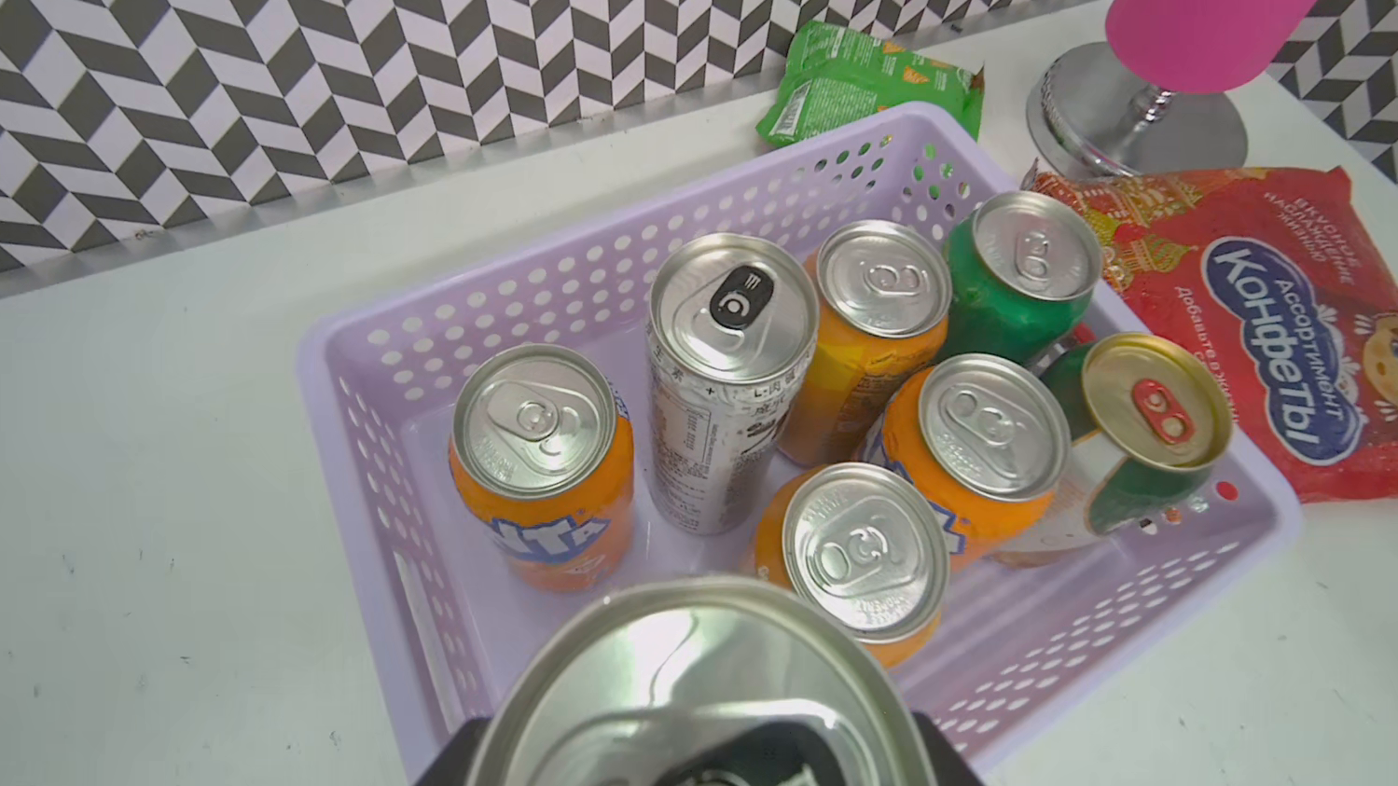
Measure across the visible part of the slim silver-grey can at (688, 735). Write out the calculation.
Actual span ≈ 5.4 cm
Edge pixels: (482, 735), (920, 735)
Apparent span = 920 - 482 = 438 px
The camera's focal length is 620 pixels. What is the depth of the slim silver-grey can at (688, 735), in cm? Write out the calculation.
Distance from the camera = focal length * actual span / apparent span = 620 * 5.4 / 438 = 7.6 cm
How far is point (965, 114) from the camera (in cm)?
44.8
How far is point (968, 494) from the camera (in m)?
0.22
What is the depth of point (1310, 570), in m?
0.33
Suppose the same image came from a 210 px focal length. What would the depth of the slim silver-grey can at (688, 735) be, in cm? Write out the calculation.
Distance from the camera = focal length * actual span / apparent span = 210 * 5.4 / 438 = 2.6 cm
